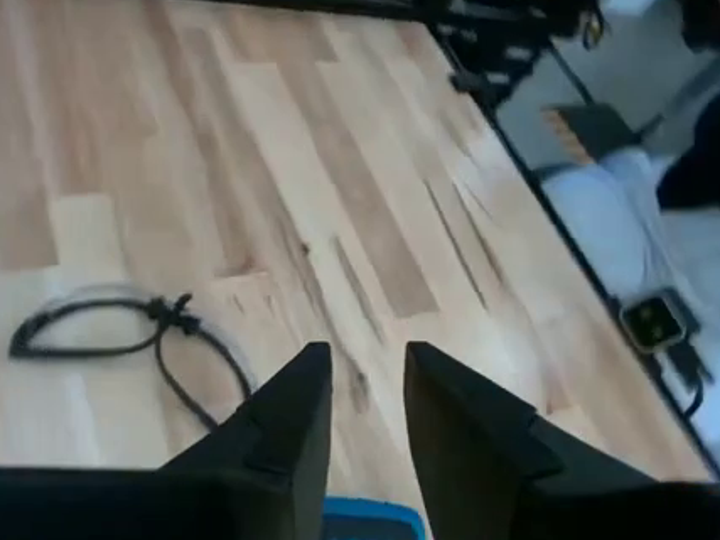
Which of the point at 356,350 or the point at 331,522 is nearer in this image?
the point at 331,522

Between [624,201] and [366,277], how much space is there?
0.423 m

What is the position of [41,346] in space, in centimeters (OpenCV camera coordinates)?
(-18.1, 4.3, 29.2)

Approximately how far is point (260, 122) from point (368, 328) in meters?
0.202

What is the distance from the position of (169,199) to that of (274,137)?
118mm

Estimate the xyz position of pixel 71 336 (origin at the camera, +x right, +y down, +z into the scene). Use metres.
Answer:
(-0.168, 0.039, 0.302)

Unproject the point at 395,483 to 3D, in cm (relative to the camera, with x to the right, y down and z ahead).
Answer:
(2.2, 13.4, 34.5)

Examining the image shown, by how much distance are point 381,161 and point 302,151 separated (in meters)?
0.078

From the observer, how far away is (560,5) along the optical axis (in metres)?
0.787

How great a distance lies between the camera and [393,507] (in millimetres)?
307

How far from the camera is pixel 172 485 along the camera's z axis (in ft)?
0.112

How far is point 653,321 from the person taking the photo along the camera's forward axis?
0.495 m

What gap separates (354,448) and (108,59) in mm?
356

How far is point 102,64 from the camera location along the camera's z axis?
1.373ft

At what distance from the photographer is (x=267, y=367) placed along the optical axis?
34.8cm

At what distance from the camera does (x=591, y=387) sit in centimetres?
46.7

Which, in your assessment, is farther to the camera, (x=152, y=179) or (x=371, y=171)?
(x=371, y=171)

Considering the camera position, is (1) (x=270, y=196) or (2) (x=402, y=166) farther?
(2) (x=402, y=166)

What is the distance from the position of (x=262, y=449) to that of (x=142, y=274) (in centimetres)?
30.9

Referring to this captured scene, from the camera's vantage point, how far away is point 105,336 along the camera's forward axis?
0.311m

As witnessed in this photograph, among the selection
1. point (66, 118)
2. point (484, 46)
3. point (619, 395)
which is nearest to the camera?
point (66, 118)

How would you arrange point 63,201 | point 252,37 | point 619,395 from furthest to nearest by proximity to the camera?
point 252,37 → point 619,395 → point 63,201

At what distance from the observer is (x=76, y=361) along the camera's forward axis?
0.297m
